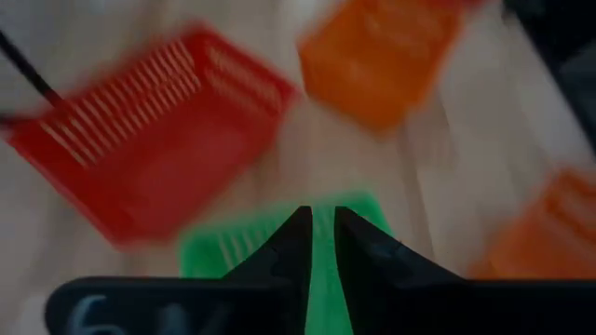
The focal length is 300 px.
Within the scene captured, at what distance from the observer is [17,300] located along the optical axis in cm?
18.1

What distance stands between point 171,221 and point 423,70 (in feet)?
0.946

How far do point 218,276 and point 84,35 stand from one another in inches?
10.81

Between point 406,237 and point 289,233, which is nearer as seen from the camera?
point 289,233

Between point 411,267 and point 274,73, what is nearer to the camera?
point 411,267

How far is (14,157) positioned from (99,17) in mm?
173

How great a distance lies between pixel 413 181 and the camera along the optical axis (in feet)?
0.845

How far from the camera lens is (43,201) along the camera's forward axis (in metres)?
0.211

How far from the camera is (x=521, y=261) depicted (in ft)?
0.757

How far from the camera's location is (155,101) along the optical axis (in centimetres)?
24.8

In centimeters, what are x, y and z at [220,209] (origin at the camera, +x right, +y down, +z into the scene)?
(-5.9, 2.9, 22.4)

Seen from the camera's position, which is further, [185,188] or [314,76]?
[314,76]

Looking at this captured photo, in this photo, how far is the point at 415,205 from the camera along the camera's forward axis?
24.7 centimetres

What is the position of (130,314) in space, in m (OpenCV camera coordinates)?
(-0.019, 0.016, 0.034)

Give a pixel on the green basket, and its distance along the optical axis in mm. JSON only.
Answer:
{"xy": [320, 298], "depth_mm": 203}

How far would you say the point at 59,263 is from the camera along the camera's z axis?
0.633 ft

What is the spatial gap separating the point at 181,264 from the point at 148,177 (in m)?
0.073

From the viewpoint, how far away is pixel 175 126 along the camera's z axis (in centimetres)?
25.3
